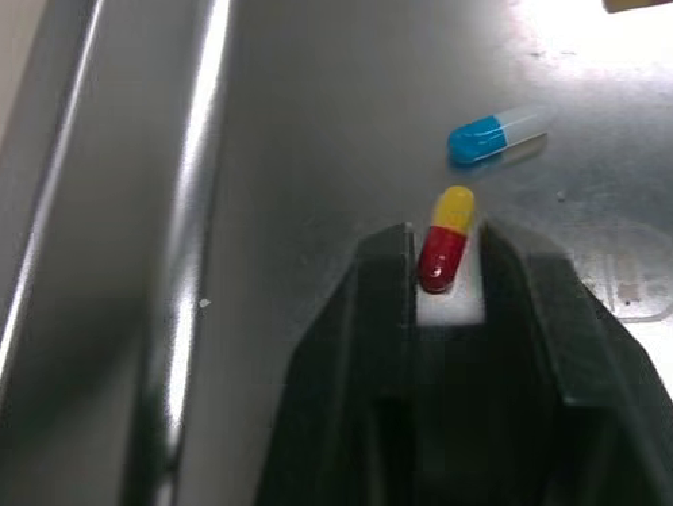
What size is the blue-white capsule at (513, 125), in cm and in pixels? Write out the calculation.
Physical span ≈ 2.3 cm
Edges: (449, 152), (548, 111)
Span in the image = √((548 − 449)² + (152 − 111)²) = 107 px
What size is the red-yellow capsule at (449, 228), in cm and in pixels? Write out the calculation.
Physical span ≈ 2.1 cm
Edges: (430, 291), (462, 187)
Span in the image = √((462 − 430)² + (291 − 187)²) = 109 px
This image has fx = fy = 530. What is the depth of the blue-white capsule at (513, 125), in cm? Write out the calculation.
Depth = focal length × physical span ÷ span in the image = 530 × 2.3 ÷ 107 = 11.4 cm
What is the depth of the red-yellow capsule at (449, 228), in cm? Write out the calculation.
Depth = focal length × physical span ÷ span in the image = 530 × 2.1 ÷ 109 = 10.2 cm
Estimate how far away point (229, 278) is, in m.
0.103
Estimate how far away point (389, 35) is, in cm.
12.4
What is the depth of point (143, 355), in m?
0.096
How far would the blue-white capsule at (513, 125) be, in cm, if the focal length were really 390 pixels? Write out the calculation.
Depth = focal length × physical span ÷ span in the image = 390 × 2.3 ÷ 107 = 8.4 cm
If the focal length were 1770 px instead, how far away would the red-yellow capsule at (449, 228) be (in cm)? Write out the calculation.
Depth = focal length × physical span ÷ span in the image = 1770 × 2.1 ÷ 109 = 34.1 cm
